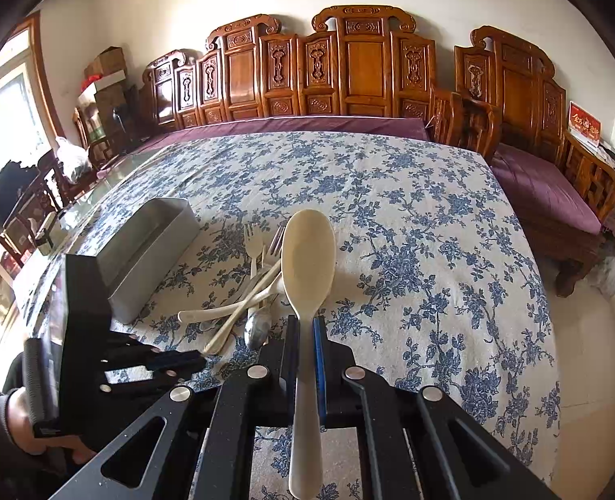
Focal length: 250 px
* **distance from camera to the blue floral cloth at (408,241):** 31.3 centimeters
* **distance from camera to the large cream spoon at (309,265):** 14.0 centimeters
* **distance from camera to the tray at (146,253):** 27.5 centimeters
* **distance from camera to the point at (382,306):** 25.1 centimeters
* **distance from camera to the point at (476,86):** 79.9 centimeters
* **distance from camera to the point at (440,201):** 37.3 centimeters
